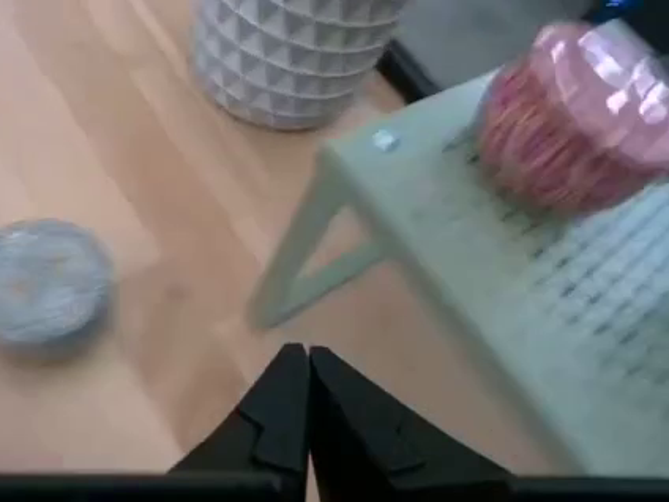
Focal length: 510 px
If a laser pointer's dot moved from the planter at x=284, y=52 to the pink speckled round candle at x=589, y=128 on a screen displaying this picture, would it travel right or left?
Right.

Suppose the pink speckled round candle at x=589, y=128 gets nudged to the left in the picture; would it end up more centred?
Yes.

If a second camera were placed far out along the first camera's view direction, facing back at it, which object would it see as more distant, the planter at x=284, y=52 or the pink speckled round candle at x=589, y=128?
The pink speckled round candle.

